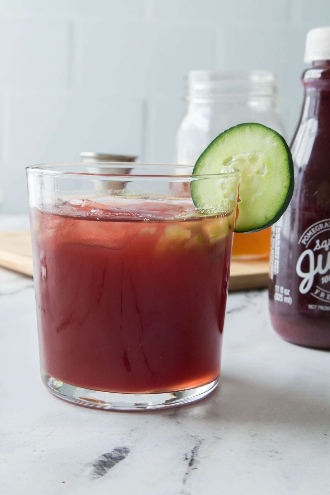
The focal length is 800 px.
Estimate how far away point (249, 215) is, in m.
0.345
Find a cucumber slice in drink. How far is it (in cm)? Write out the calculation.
Position in the image: (255, 175)
Edges: (238, 231), (255, 124)
Apparent size = sqrt((255 - 238)^2 + (231 - 124)^2) = 108 px
Real size: about 4.6 cm
Depth = focal length * real size / apparent size = 800 * 4.6 / 108 = 34.1 cm
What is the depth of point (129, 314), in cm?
31.3
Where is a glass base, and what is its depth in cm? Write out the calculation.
Position in the image: (124, 398)
Edges: (44, 384), (213, 389)
Apparent size = sqrt((213 - 44)^2 + (389 - 384)^2) = 169 px
Real size: about 6.8 cm
Depth = focal length * real size / apparent size = 800 * 6.8 / 169 = 32.2 cm
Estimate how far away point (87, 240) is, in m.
0.314
